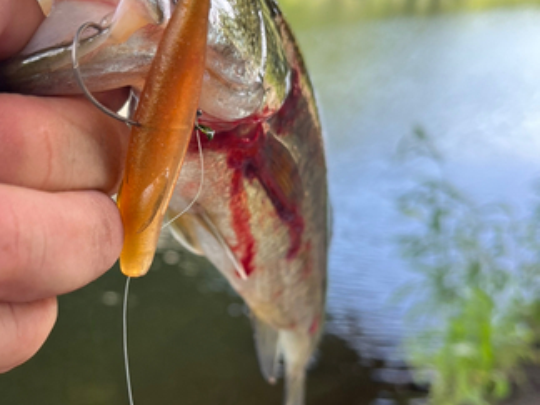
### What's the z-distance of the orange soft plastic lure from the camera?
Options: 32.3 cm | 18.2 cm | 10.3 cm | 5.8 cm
18.2 cm

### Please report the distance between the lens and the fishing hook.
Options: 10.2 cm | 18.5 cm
18.5 cm

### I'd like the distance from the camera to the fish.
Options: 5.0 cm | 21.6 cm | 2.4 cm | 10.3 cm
21.6 cm

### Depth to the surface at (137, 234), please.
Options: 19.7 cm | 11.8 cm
19.7 cm

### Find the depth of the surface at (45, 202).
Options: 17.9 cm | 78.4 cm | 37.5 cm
17.9 cm

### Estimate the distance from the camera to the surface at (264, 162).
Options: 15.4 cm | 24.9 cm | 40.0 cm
24.9 cm

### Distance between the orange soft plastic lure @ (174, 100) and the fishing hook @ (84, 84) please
1.8 cm

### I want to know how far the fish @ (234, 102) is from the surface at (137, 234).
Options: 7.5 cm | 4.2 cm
4.2 cm

